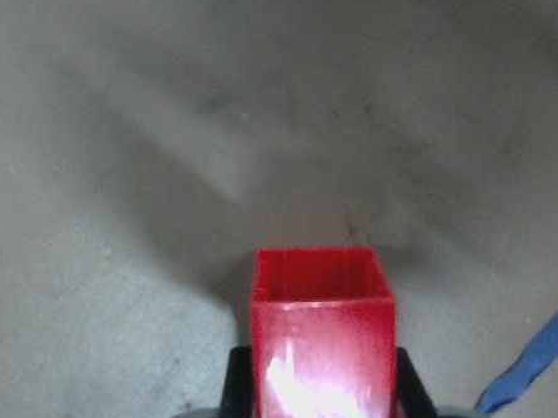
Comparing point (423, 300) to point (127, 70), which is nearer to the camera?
point (127, 70)

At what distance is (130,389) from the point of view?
0.535 ft

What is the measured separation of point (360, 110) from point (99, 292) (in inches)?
3.26

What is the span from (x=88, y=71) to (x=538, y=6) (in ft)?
0.36

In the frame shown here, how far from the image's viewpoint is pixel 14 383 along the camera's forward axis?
0.16 metres

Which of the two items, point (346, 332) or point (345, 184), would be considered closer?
point (346, 332)

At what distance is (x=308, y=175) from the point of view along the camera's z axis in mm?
148

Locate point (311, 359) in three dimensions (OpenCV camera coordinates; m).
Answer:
(0.007, 0.033, 0.128)

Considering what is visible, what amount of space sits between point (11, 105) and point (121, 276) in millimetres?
51

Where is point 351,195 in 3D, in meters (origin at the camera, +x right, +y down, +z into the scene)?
(0.019, -0.004, 0.151)

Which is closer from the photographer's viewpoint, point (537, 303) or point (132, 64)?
point (132, 64)

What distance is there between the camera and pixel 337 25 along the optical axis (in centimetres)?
13.8

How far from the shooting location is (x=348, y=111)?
0.14 m

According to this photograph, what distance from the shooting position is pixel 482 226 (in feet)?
0.51

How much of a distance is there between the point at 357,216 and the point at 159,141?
5.4 centimetres

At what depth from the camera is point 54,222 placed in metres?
0.15

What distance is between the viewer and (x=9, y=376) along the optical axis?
0.525 feet

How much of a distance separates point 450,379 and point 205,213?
0.08 meters

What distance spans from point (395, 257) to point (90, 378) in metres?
0.09

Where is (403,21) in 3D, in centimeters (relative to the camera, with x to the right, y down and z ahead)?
(3.0, -4.5, 13.8)

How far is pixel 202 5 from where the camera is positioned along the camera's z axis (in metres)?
0.14
